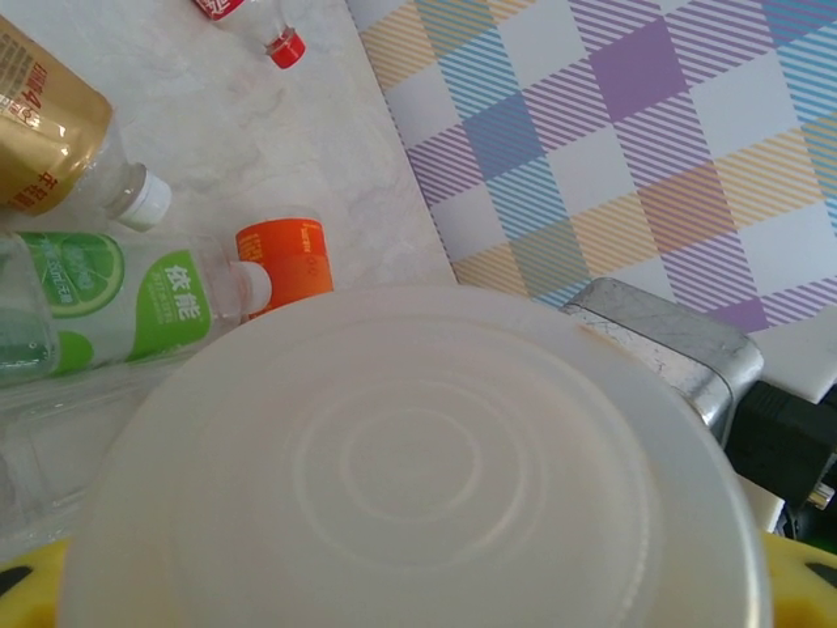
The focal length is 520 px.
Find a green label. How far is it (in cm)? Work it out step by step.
Position in the image: (173, 306)
Opposite edges: (148, 271), (174, 348)
Apparent span = √((174 - 148)² + (348 - 271)²) = 81 px
Real span ≈ 3.7 cm
Depth = focal length × real span / apparent span = 520 × 3.7 / 81 = 23.8 cm
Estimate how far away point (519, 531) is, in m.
0.060
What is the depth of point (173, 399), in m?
0.073
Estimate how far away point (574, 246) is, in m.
0.685
